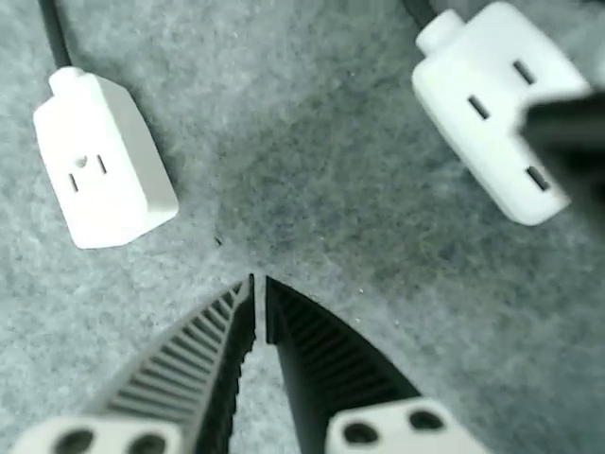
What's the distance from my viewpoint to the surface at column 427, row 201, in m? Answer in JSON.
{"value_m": 0.127}
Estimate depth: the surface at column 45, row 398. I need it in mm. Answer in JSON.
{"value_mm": 175}
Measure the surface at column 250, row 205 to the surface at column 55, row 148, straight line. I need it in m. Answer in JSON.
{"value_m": 0.063}
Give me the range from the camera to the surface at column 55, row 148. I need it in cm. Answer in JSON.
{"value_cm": 13.3}
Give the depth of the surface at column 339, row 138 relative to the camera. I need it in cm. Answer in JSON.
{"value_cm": 13.1}
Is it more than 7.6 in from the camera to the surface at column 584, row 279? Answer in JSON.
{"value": false}
